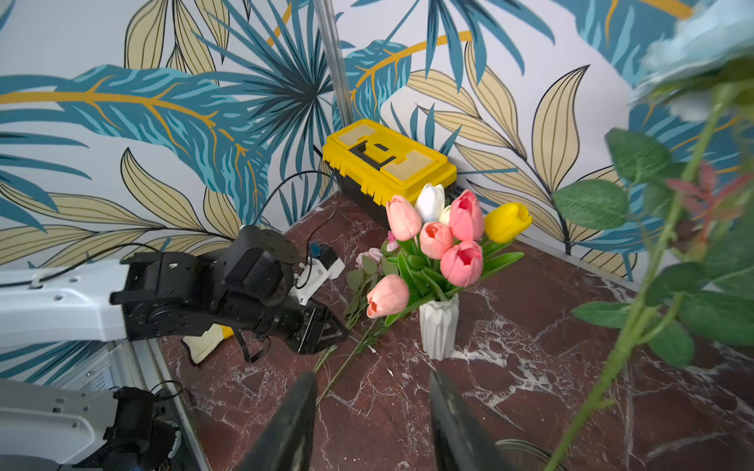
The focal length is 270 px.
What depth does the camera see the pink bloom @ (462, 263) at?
230 millimetres.
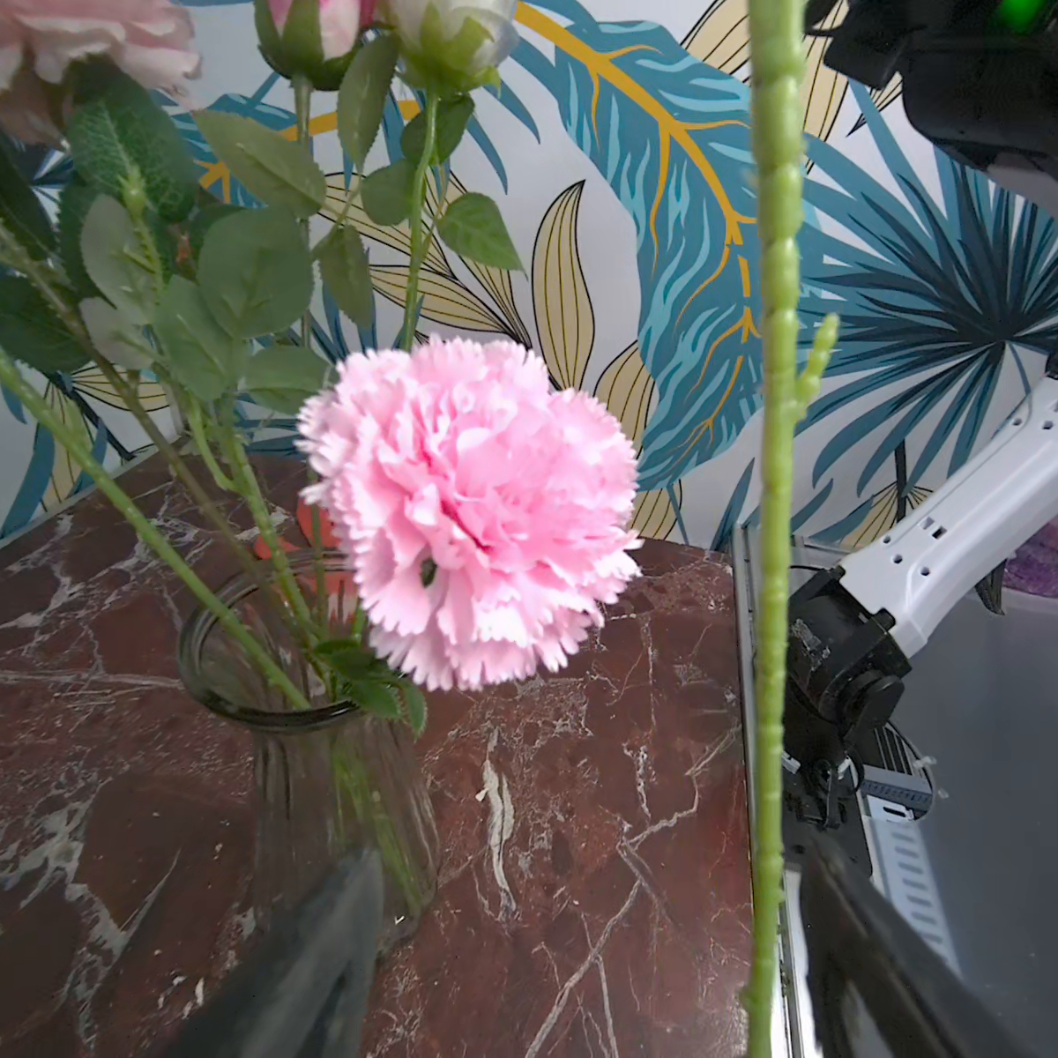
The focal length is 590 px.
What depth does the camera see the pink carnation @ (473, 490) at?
114 millimetres.
